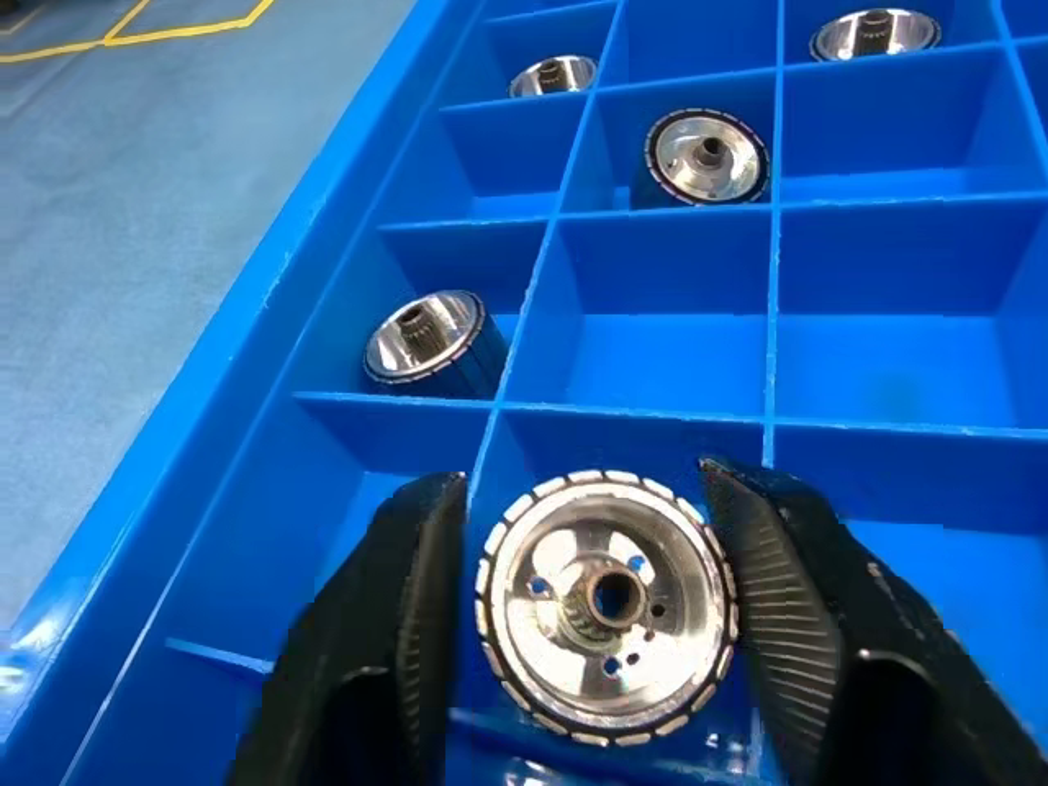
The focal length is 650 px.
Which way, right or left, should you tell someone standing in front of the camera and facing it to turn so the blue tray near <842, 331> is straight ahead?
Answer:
left
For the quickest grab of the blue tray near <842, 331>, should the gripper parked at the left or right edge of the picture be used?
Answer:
right
